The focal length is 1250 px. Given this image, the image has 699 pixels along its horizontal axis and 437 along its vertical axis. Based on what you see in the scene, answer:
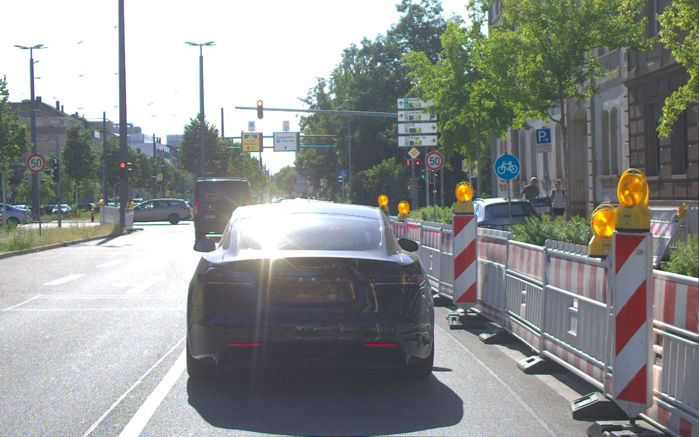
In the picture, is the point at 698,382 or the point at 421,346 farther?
the point at 421,346

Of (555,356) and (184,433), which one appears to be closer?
(184,433)

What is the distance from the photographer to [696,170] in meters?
30.9

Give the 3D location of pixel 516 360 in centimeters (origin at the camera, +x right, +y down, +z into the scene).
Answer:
(157, 135, 1154)

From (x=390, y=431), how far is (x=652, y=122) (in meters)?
27.2

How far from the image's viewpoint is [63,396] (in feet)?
30.8

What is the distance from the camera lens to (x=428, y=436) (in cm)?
804

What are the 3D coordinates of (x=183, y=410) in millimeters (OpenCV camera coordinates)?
(-1154, 1375, 8812)

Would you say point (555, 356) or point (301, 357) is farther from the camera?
point (555, 356)

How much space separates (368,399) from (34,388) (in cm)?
267

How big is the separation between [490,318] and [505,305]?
0.91m

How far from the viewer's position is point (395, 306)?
8997 mm

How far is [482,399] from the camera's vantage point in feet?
30.4

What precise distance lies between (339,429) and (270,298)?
1178 mm

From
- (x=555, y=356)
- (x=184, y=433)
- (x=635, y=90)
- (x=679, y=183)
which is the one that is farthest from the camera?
(x=635, y=90)

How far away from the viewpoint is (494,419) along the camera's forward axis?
838cm

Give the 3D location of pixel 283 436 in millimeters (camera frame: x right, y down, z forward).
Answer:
(-396, 1384, 7806)

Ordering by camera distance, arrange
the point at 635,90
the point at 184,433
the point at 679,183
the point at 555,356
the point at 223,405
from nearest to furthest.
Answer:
the point at 184,433, the point at 223,405, the point at 555,356, the point at 679,183, the point at 635,90

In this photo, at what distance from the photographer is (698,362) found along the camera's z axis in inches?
274

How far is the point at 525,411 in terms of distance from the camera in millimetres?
8732

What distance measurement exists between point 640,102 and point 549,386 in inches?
1031

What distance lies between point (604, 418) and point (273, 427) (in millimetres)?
2231

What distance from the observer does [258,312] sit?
898 cm
